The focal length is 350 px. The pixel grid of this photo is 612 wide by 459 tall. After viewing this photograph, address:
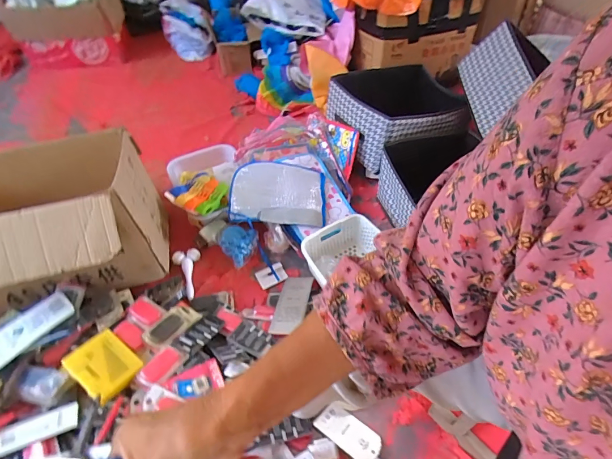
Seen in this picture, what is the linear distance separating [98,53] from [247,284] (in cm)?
136.2

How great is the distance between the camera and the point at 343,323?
0.946 feet

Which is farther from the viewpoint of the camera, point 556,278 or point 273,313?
point 273,313

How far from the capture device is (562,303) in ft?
0.644

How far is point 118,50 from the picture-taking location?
1649mm

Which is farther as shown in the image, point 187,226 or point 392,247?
point 187,226

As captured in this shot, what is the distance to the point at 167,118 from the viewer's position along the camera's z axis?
147.8 cm

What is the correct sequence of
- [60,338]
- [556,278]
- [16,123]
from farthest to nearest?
[16,123]
[60,338]
[556,278]

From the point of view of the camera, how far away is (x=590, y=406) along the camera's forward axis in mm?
186

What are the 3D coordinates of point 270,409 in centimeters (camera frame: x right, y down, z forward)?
(-2.6, 13.4, 26.7)

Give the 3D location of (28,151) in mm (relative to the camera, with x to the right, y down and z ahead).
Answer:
(-622, -176, 861)

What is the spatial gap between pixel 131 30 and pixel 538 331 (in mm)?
1997

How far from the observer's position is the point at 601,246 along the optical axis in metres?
0.167

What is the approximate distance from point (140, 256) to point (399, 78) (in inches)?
38.37

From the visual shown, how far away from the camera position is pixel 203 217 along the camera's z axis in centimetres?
96.1

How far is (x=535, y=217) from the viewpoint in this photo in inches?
7.28

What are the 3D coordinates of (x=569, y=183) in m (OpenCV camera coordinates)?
(0.138, -0.024, 0.172)

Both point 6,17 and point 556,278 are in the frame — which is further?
point 6,17

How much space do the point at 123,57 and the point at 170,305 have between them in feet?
4.466

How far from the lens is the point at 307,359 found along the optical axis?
0.279 metres

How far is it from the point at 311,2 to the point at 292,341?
1.766 m

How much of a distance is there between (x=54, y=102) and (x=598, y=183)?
1.662 meters

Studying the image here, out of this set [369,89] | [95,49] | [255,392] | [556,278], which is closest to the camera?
[556,278]
